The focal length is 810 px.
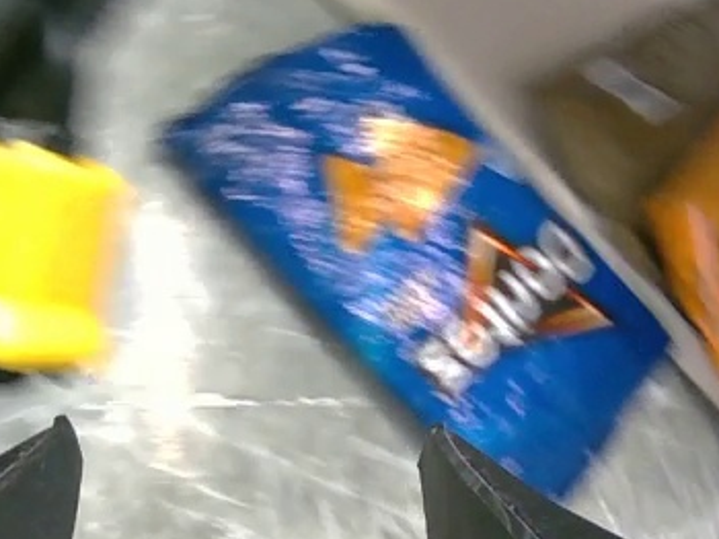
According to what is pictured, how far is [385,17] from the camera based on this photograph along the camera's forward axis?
533 millimetres

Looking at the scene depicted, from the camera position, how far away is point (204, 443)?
417mm

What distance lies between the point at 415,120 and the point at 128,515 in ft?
0.912

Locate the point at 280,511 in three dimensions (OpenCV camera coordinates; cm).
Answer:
(-4.2, 12.9, 42.0)

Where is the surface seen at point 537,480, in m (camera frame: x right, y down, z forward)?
(0.099, 0.118, 0.453)

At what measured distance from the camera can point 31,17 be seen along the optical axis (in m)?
0.138

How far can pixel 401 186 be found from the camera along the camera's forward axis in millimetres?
479

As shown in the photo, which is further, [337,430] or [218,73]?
[218,73]

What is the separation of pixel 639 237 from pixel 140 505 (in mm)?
349

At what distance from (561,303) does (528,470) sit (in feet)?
0.331

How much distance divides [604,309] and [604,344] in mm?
22

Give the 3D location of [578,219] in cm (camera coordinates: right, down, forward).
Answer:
(13.8, -3.1, 53.5)

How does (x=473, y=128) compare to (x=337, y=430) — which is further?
(x=473, y=128)

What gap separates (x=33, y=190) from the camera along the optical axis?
0.124 m

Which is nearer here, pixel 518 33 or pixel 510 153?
pixel 510 153

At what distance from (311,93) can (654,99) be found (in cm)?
23.1

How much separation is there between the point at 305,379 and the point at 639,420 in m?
0.229

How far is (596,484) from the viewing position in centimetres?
50.4

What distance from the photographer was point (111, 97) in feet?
1.536

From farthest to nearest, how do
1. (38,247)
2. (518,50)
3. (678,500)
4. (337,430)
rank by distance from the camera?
(518,50) > (678,500) > (337,430) > (38,247)

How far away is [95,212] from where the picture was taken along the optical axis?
132 millimetres

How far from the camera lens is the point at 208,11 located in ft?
1.690

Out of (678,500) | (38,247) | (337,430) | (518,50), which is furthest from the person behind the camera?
(518,50)
